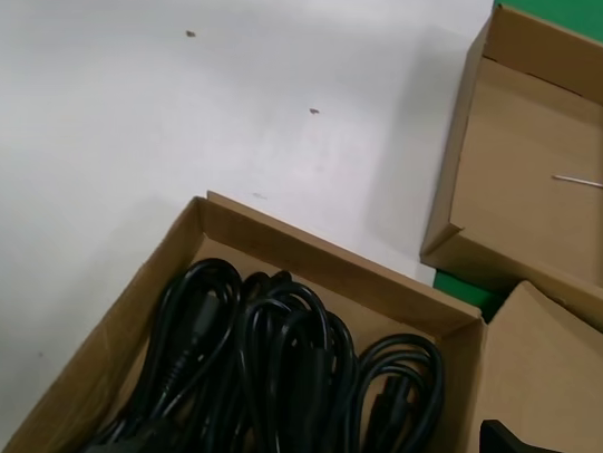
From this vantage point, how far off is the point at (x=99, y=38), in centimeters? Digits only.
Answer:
36.1
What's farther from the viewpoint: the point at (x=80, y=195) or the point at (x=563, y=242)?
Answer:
point at (x=563, y=242)
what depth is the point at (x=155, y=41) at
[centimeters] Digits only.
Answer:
37.0
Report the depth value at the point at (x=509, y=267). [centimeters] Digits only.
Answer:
28.2
